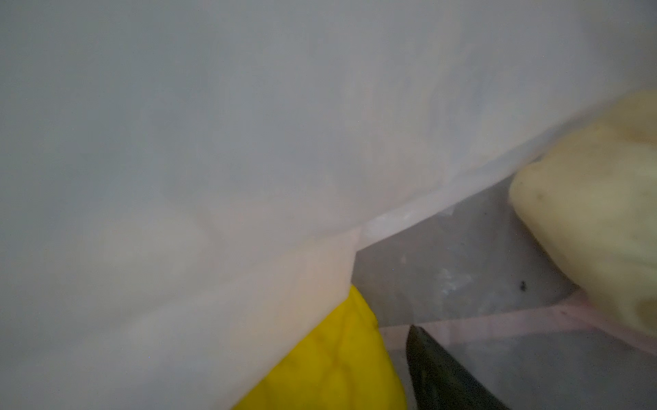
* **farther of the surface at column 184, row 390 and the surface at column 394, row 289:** The surface at column 394, row 289.
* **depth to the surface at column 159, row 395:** 6.0 cm.
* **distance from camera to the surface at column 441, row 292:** 11.1 cm.
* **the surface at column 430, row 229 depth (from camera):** 12.0 cm.
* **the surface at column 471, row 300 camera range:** 10.7 cm.
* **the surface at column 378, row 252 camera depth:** 12.5 cm.
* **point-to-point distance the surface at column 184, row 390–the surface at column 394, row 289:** 9.4 cm.
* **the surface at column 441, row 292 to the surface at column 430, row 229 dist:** 2.9 cm.
